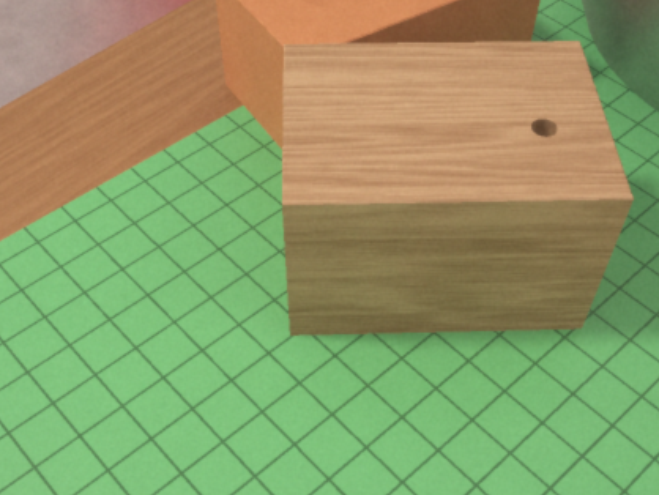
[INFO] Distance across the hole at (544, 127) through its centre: 0.3 inches
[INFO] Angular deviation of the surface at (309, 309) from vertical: 0°
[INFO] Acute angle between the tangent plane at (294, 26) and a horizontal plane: 0°
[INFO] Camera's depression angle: 49°
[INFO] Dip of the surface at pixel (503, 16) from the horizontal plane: 90°
